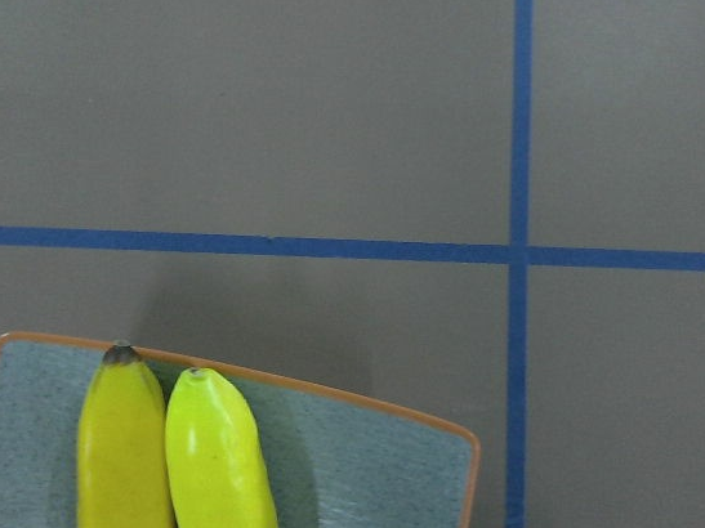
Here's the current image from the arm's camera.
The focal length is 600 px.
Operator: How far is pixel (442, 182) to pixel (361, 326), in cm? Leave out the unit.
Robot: 9.1
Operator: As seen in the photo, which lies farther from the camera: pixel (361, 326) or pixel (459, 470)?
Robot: pixel (361, 326)
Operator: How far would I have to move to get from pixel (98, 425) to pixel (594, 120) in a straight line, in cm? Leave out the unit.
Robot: 29.5
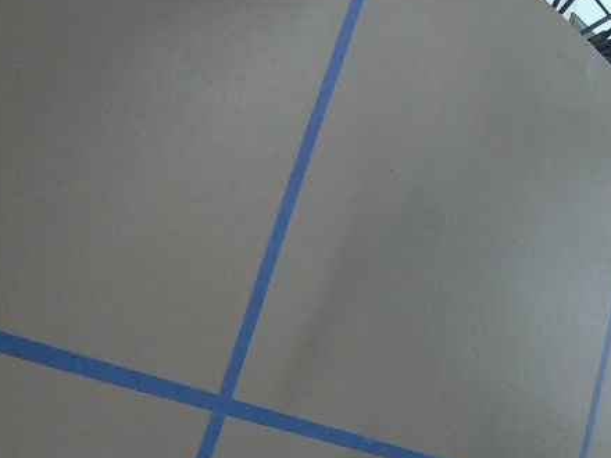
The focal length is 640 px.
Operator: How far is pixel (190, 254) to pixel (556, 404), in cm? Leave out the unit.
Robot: 38.4
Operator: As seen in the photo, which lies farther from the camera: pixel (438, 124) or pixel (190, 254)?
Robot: pixel (438, 124)
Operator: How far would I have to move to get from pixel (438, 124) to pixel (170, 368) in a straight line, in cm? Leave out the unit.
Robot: 26.5
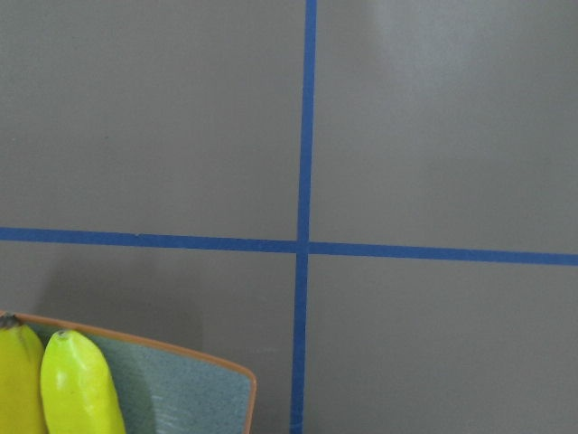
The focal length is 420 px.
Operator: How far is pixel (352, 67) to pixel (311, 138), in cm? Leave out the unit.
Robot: 7.8
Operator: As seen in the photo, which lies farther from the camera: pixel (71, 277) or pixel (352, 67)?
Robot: pixel (352, 67)
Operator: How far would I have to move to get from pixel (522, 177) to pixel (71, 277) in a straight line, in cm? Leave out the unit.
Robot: 39.3
